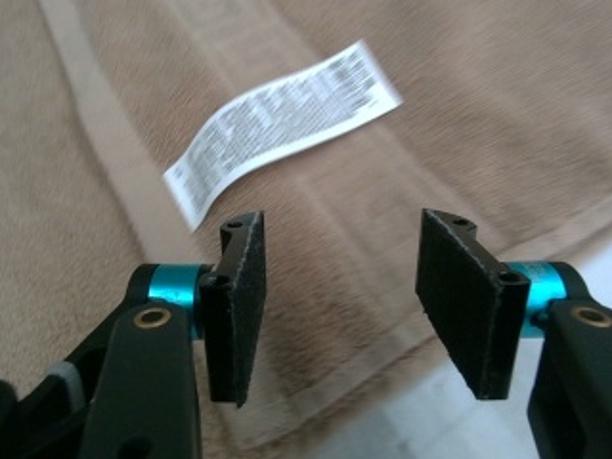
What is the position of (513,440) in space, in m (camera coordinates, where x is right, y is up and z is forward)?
(0.055, -0.056, 0.111)

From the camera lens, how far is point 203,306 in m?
0.074

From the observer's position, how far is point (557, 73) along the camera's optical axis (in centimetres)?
16.9

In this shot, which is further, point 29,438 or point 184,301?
point 184,301

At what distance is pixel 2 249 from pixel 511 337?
0.547 feet

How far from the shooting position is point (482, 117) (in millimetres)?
161

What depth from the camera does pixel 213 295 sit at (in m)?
0.073

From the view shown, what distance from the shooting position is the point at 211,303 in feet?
0.239

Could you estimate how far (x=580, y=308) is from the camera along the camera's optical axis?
0.070 m

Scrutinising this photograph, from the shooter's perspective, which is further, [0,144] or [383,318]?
[0,144]

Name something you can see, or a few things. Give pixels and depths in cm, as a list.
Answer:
- label [284,129]: 16.4 cm

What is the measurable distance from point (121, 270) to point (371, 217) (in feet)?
0.290

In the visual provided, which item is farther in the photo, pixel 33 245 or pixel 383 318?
pixel 33 245

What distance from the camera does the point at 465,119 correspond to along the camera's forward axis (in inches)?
6.34

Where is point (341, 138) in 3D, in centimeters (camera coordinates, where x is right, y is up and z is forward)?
(1.4, 3.5, 16.2)

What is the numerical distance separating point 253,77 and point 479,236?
0.115 metres

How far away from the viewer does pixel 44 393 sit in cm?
6.0

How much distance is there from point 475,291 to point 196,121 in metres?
0.135
